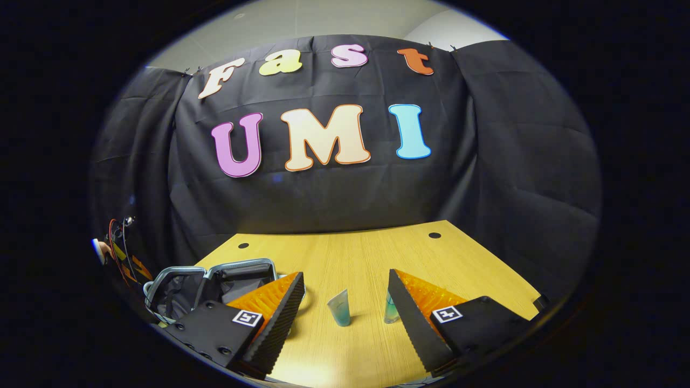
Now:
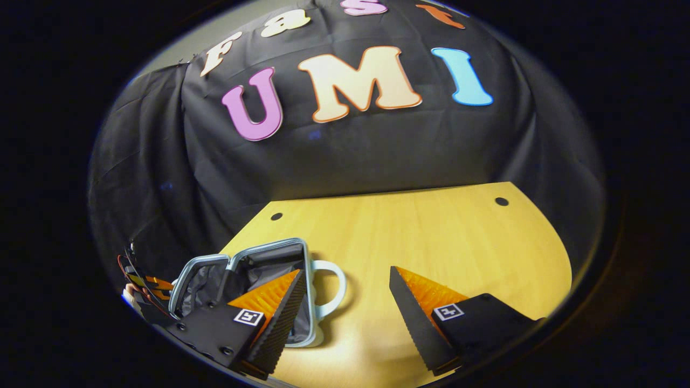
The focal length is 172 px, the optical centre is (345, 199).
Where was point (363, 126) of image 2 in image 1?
[323, 177]
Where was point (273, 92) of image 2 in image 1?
[257, 137]
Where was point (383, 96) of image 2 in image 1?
[341, 152]
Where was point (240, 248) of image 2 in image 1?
[213, 264]
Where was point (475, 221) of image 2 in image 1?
[410, 252]
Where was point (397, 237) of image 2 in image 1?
[344, 264]
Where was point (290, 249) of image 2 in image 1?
[259, 267]
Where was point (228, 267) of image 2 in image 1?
[205, 276]
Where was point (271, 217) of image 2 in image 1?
[239, 246]
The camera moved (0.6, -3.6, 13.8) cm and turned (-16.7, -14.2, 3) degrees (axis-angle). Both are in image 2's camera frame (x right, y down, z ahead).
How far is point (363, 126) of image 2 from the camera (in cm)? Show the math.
Match in image 1: (323, 177)
Lens distortion: too large to triangulate
Depth ≈ 52.9 cm
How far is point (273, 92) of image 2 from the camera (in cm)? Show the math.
Match in image 1: (257, 137)
Lens distortion: too large to triangulate
Depth ≈ 47.2 cm
